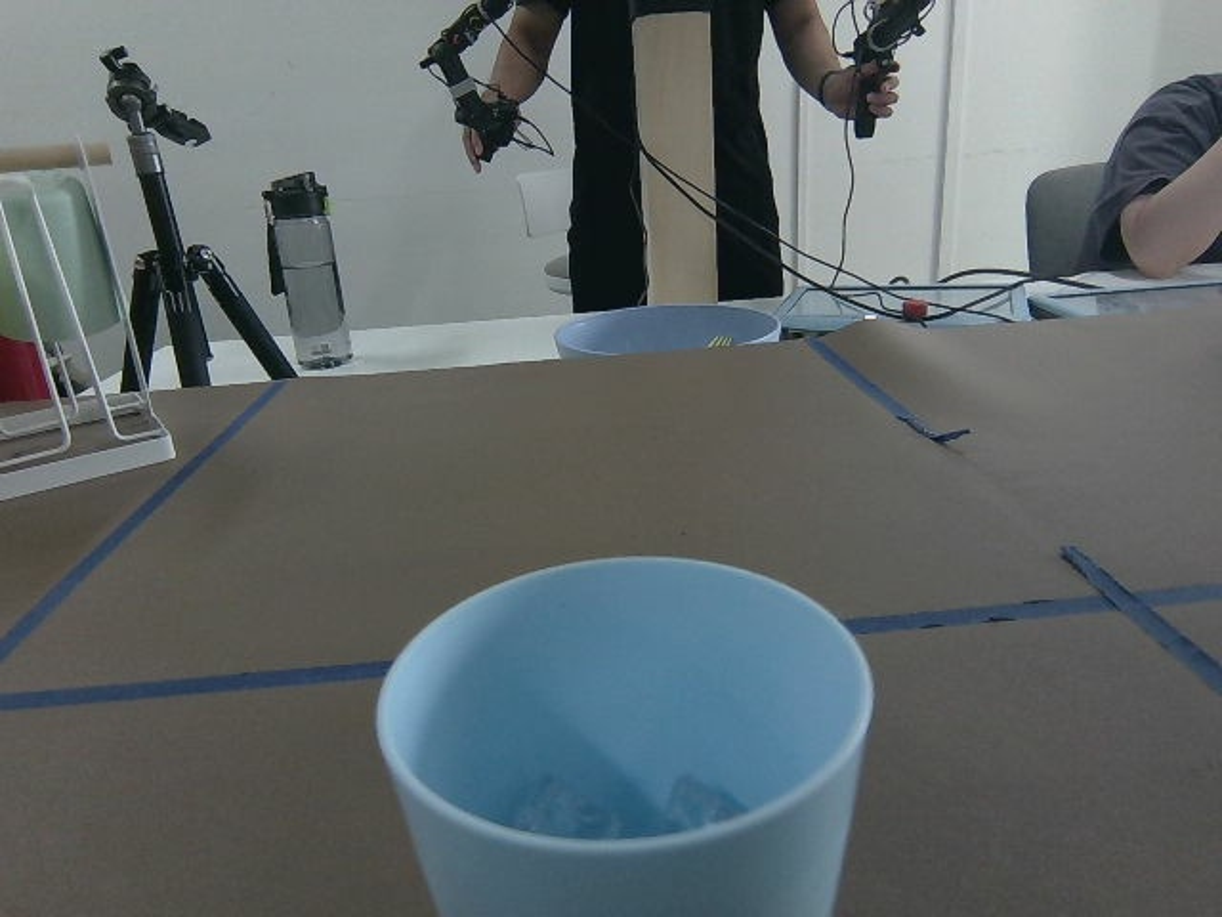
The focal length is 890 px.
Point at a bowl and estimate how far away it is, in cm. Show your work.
Location: (642, 329)
Opposite edges: (554, 336), (775, 319)
Span in the image = sqrt((775 - 554)^2 + (336 - 319)^2) = 222 px
Real span: about 19.8 cm
Distance from the camera = focal length * real span / span in the image = 890 * 19.8 / 222 = 79.4 cm
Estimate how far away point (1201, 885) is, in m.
0.199
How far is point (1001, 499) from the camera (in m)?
0.394
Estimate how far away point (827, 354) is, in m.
0.628
